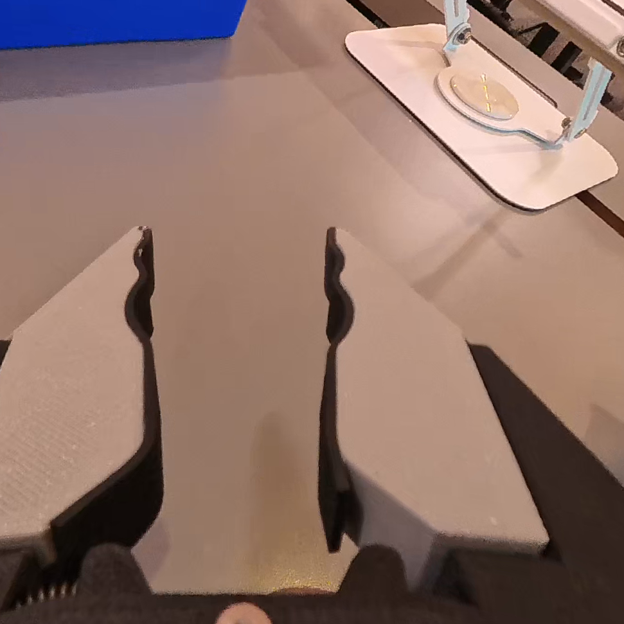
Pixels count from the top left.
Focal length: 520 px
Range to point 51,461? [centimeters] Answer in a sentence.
The distance between the lens and point 51,461 is 6.8 cm.

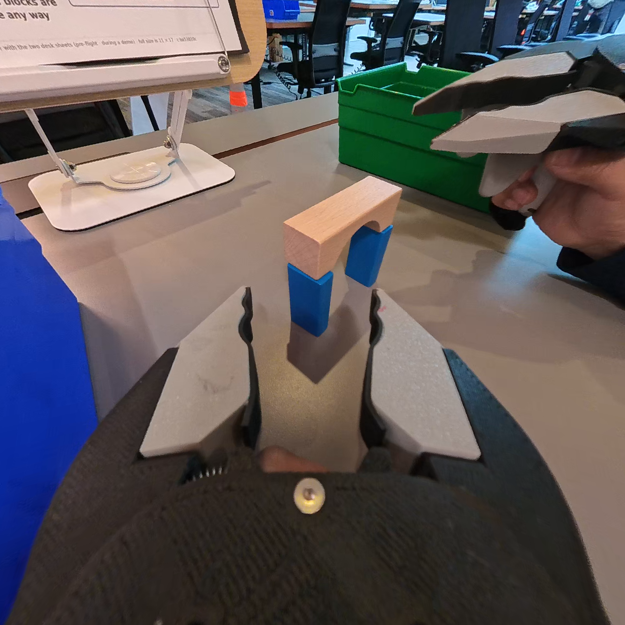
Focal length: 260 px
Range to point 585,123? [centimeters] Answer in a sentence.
The distance between the lens and point 585,123 is 14.2 cm.

